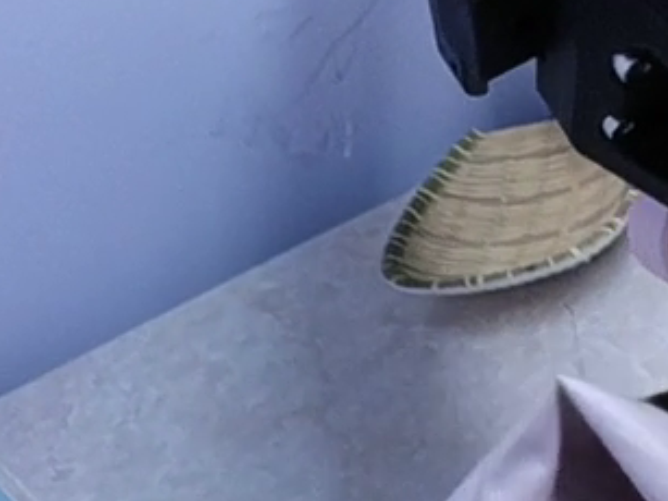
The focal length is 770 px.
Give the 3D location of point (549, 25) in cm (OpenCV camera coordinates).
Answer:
(4.0, -4.3, 13.7)

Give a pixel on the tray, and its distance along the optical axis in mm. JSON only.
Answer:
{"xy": [512, 203], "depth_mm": 520}

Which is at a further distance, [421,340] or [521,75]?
[521,75]

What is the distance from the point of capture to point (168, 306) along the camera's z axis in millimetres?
769

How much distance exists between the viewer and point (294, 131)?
697mm

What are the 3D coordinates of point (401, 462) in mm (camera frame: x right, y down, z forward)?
(34, 107, 378)

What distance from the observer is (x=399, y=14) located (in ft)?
2.153

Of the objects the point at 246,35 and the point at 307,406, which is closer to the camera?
the point at 307,406

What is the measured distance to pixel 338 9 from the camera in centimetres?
65.0

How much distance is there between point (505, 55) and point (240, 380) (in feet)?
1.347

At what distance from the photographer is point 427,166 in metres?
0.720

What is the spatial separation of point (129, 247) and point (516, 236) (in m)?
0.405

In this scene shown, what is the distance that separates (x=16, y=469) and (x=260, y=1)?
44.1 cm

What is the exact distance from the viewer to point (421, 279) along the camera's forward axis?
0.462 metres

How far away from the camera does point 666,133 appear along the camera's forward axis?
136 mm

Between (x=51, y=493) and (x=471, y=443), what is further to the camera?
(x=51, y=493)

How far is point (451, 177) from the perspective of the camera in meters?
0.556

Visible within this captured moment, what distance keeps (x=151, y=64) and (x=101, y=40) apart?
5.1cm
